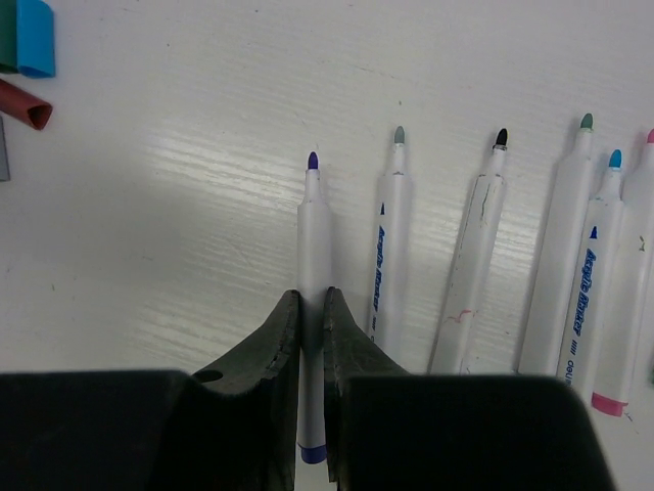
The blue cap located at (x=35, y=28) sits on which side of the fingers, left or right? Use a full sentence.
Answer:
Relative to the gripper, the blue cap located at (x=35, y=28) is on the left.
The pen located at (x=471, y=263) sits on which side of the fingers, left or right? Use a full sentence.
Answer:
Relative to the gripper, the pen located at (x=471, y=263) is on the right.
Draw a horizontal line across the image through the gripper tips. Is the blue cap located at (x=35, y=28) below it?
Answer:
No.
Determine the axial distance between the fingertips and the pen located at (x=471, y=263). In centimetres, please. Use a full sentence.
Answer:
Measured along the approach axis, the fingertips are short of the pen located at (x=471, y=263) by 1.5 centimetres.
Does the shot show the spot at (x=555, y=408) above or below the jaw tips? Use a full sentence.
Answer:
The spot at (x=555, y=408) appears below the jaw tips in the shot.
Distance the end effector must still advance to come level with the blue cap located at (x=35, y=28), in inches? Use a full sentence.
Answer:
Counting only the direction the gripper points, the blue cap located at (x=35, y=28) is ahead of the jaw tips by 3.8 inches.
